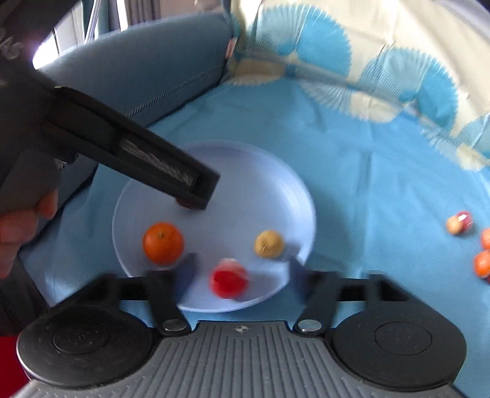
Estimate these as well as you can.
Prompt: would the small yellow fruit seen at (269, 243) be more than 0.01 metres across
Response: yes

Prompt: how far away is the small yellow fruit seen at (269, 243) from the camera in this shot
A rough figure will do.
Response: 0.20 metres

Prompt: Give the depth of the blue cloth seen at (385, 194) relative to the camera. A rough figure will do.
Response: 0.27 metres

